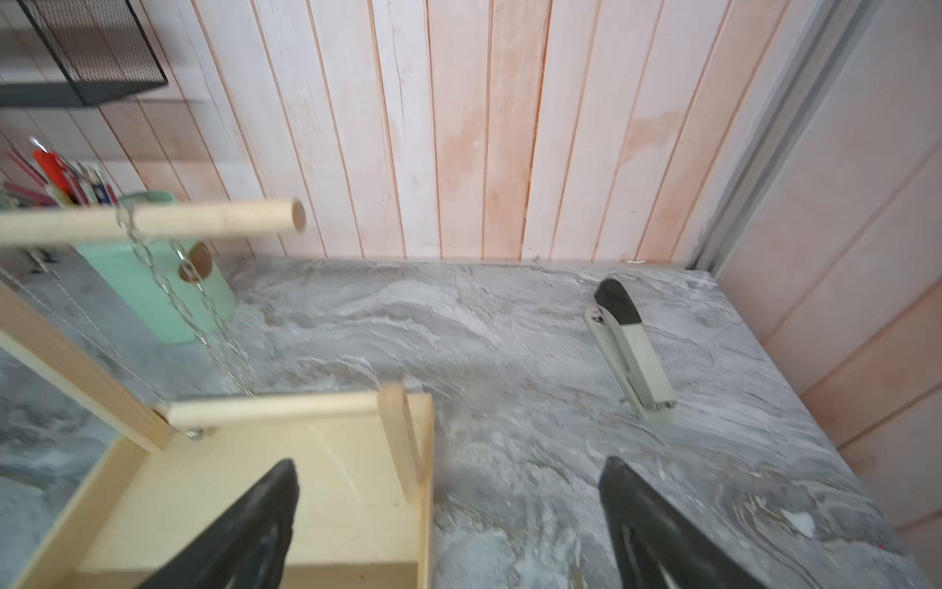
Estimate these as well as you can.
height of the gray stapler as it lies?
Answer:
about 5.5cm
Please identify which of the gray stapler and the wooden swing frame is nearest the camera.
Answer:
the wooden swing frame
